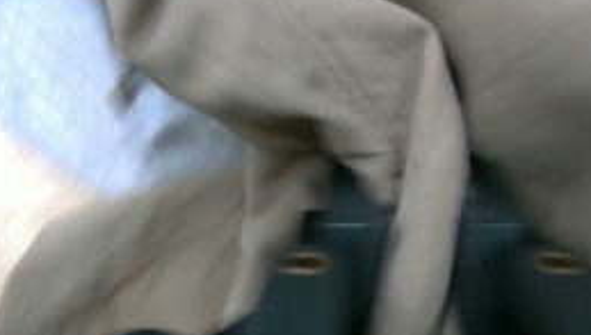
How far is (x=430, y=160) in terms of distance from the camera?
0.09m

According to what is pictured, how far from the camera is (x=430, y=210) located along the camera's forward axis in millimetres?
84

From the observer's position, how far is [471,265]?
0.08 metres

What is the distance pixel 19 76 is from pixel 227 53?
10.0 cm

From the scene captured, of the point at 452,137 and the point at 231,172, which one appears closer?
the point at 452,137

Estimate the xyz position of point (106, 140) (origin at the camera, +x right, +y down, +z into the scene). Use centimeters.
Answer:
(-5.3, -0.8, 14.9)

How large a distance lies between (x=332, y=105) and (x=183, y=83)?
0.130 feet

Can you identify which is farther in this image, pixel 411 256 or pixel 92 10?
pixel 92 10

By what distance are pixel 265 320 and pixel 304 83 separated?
48 millimetres

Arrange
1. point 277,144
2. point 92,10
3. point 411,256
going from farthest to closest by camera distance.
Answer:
point 92,10
point 277,144
point 411,256

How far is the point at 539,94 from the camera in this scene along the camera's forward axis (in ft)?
0.28

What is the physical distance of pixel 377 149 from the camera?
0.306 feet

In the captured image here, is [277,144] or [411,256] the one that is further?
[277,144]

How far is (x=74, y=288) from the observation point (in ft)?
0.42

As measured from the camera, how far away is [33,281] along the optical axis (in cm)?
12.6

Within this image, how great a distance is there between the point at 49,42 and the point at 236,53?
0.334ft

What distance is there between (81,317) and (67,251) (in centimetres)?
1.6

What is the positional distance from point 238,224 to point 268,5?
5.7 cm

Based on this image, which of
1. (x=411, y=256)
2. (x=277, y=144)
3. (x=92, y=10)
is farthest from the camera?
(x=92, y=10)

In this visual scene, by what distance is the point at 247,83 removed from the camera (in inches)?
4.01

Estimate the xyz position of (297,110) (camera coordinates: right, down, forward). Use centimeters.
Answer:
(0.1, -1.1, 9.8)

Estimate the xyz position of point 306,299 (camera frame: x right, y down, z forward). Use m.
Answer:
(0.002, 0.019, 0.070)

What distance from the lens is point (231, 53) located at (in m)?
0.10
